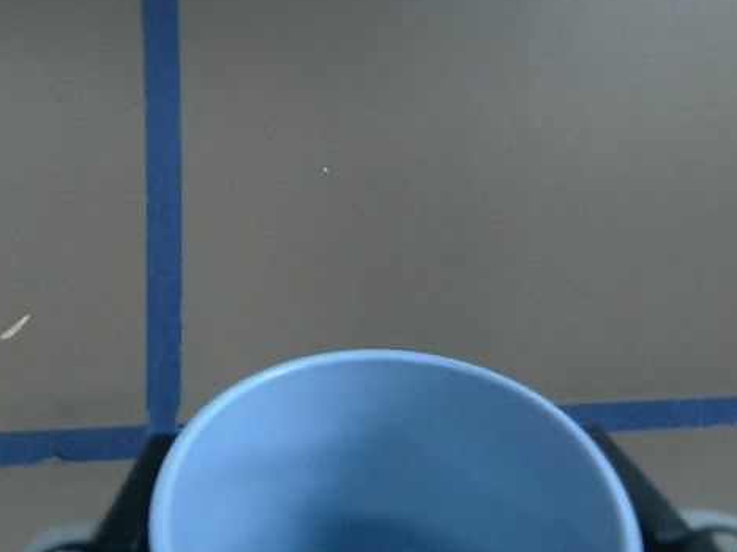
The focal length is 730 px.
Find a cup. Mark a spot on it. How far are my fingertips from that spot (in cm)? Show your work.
Where the fingertips would meet: pixel (372, 456), depth ~ 16.0 cm
Cup: pixel (371, 458), depth ~ 14.9 cm
Ahead = object depth - fingertip depth = 14.9 - 16.0 = -1.1 cm
Right of the fingertips ~ -0.1 cm
Down from the fingertips ~ -0.4 cm
Total distance = sqrt(ahead**2 + right**2 + down**2) = sqrt((-1.1)**2 + (-0.1)**2 + (-0.4)**2) = 1.2 cm
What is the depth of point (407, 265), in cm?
22.5
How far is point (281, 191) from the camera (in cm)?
21.8
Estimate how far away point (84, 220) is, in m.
0.209
